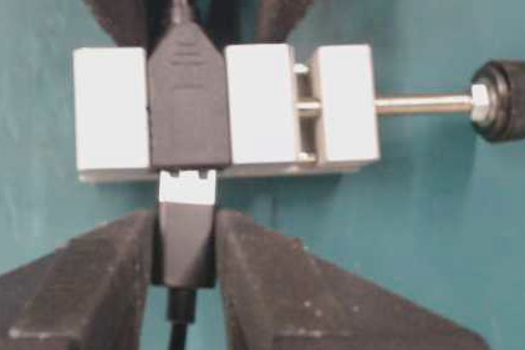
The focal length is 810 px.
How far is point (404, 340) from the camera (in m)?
0.087
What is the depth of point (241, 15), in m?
0.186
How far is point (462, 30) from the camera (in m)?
0.189
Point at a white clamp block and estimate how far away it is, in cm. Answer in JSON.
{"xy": [341, 70], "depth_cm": 16.6}
